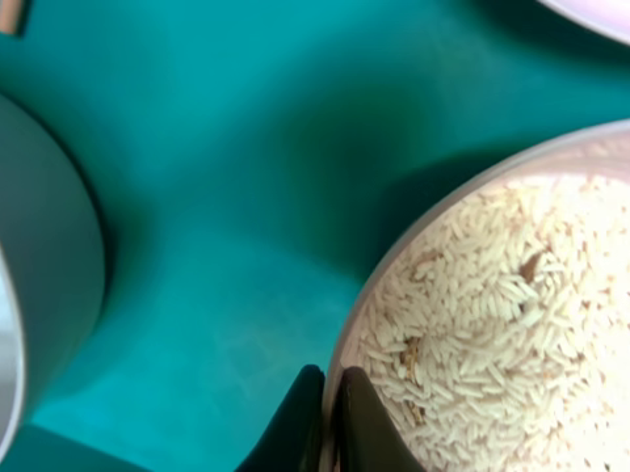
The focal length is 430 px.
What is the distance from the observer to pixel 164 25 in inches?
4.46

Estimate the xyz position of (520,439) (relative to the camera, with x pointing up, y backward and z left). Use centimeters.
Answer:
(-6.1, -12.4, -6.1)

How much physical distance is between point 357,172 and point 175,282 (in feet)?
0.215

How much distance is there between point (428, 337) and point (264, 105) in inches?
3.15

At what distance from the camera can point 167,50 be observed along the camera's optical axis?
0.115 meters

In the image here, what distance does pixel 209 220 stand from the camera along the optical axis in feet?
0.415

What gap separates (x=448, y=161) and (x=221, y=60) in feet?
0.219

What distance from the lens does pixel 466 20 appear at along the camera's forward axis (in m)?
0.104

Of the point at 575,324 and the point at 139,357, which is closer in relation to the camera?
the point at 575,324

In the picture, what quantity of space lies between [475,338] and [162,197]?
0.329 feet

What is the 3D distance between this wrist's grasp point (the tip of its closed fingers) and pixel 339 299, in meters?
0.037

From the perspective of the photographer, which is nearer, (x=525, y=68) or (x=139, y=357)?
(x=525, y=68)

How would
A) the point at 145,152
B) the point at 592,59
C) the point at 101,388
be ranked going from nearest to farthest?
1. the point at 592,59
2. the point at 145,152
3. the point at 101,388

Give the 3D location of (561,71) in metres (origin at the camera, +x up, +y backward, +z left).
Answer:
(0.042, -0.104, -0.062)

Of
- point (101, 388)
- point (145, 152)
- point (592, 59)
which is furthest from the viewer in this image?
point (101, 388)

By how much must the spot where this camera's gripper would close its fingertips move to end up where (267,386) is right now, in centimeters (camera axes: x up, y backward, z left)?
(-1.4, -4.4, 1.9)

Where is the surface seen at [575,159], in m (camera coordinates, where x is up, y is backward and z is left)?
(0.019, -0.104, -0.066)

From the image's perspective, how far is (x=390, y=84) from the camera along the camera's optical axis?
0.362 ft

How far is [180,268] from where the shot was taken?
132mm

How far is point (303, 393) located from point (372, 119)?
0.072 m

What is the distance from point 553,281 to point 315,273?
6.7 cm

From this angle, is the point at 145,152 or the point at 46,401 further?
the point at 46,401

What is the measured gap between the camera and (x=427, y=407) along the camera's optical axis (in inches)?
4.86

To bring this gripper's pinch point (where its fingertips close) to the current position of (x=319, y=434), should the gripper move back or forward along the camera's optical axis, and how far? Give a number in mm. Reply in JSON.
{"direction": "back", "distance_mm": 21}

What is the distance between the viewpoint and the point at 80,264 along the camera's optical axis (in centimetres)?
11.3

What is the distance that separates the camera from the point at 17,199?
9.3 centimetres

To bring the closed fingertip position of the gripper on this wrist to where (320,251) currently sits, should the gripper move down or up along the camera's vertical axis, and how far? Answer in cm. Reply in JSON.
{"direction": "up", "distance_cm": 3.0}
